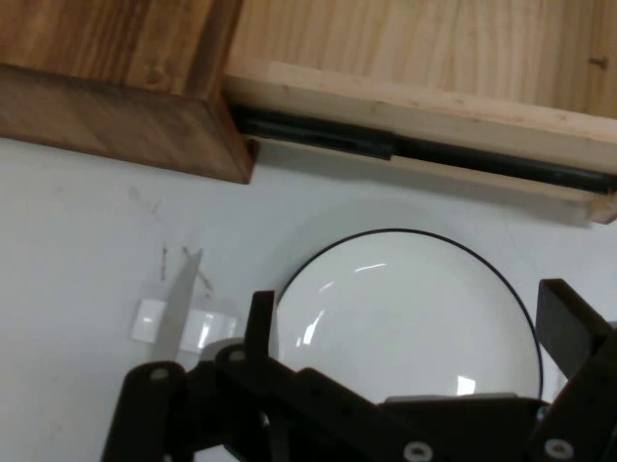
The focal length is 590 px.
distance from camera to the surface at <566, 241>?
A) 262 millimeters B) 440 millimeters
B
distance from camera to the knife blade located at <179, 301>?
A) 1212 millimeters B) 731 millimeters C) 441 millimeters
C
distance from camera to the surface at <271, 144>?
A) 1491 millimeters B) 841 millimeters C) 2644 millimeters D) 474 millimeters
D
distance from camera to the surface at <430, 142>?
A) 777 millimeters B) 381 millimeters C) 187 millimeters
B
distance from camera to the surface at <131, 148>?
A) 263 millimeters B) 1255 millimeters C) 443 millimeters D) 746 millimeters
C
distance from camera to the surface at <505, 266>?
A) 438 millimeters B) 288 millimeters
A
